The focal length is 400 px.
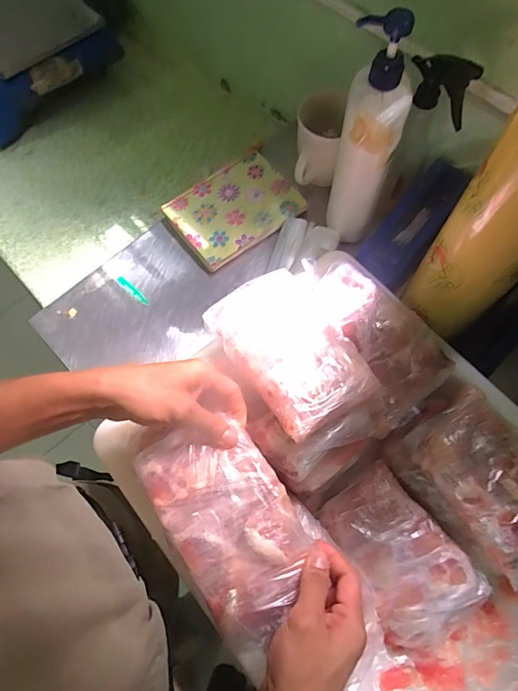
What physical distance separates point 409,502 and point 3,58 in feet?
4.707

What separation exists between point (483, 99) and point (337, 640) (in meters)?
0.626

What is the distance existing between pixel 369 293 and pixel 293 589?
323 millimetres

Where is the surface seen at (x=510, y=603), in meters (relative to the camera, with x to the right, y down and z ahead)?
(0.293, 0.301, 0.454)

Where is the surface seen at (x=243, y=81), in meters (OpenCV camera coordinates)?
(-0.033, -0.569, 0.867)

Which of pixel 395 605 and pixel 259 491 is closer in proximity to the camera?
pixel 259 491

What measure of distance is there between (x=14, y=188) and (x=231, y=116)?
449mm

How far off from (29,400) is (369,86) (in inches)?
19.09

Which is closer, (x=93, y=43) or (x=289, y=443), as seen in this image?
(x=289, y=443)

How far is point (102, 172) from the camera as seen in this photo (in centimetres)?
79.1

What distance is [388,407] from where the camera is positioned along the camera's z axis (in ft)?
1.449

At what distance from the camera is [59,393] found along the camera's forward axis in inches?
13.66

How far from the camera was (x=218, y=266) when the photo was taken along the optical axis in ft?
2.072

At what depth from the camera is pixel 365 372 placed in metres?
0.409

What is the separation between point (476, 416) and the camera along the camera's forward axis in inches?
18.10

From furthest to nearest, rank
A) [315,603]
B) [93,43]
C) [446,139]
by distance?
[93,43] > [446,139] > [315,603]

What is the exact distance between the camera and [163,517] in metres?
0.371

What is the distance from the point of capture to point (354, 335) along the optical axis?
18.15 inches

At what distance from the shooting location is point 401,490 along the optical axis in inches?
18.65

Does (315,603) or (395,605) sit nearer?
(315,603)

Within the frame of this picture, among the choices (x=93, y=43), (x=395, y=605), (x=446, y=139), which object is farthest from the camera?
(x=93, y=43)

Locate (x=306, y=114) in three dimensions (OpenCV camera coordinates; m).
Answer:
(0.076, -0.366, 0.634)

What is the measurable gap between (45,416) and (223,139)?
67.2 centimetres
